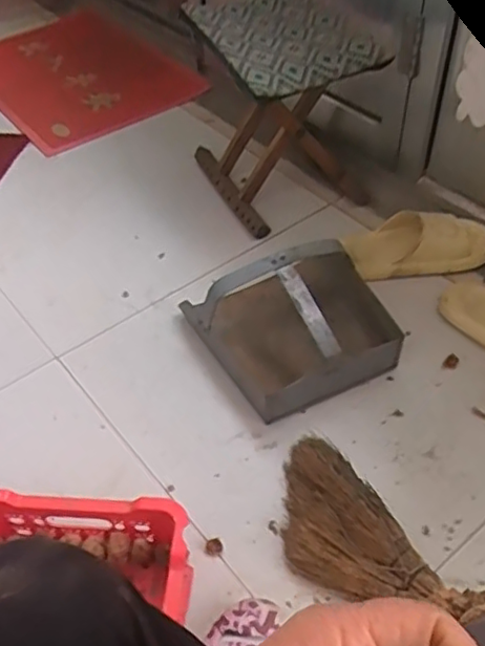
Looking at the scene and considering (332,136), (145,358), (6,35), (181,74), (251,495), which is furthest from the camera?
(6,35)

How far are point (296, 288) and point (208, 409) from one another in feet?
0.71

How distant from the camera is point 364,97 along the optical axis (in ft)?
4.06

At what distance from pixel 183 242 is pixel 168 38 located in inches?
31.70

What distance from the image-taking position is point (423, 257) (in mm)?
1082

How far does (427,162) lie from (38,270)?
2.422ft

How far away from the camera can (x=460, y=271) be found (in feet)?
3.60

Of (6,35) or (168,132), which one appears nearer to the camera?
(168,132)

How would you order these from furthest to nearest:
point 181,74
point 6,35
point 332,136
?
point 6,35 > point 181,74 > point 332,136

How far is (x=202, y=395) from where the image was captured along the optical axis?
94.8 cm

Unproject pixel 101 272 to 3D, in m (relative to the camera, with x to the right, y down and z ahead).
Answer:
(-0.247, -0.089, 1.118)

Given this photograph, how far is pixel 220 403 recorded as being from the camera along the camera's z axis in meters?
0.94

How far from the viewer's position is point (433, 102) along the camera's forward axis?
113.0 cm

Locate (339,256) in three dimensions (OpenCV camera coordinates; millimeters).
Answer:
(156, -107, 1031)

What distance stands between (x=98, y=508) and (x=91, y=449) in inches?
6.60

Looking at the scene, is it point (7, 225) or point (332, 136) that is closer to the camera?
point (7, 225)

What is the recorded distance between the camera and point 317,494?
0.80 meters

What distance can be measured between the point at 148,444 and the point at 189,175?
2.124 feet

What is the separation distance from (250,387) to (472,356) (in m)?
0.34

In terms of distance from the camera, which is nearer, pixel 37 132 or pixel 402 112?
pixel 402 112

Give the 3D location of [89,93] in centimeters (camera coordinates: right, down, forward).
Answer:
(-38.2, -57.3, 161.2)

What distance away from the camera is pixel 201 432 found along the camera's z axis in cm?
89.5

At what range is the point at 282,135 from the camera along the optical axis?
45.63 inches
